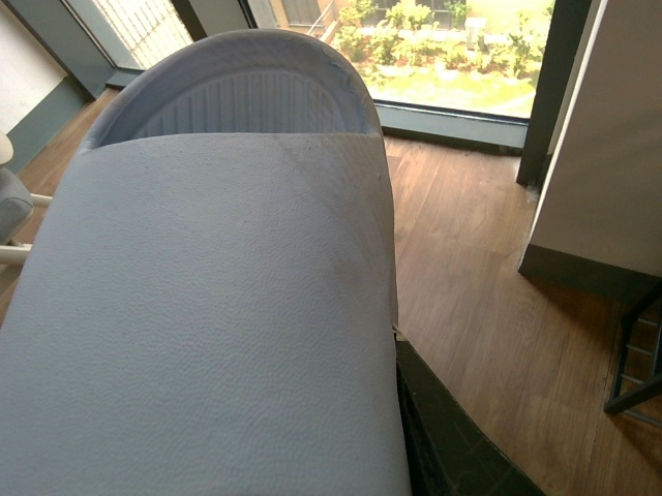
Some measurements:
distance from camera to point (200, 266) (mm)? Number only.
64
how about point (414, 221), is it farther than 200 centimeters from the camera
No.
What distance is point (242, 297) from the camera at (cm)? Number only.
6.3
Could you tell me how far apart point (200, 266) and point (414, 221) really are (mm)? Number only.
907
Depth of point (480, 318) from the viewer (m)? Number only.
0.787
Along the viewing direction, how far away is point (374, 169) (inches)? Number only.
3.3
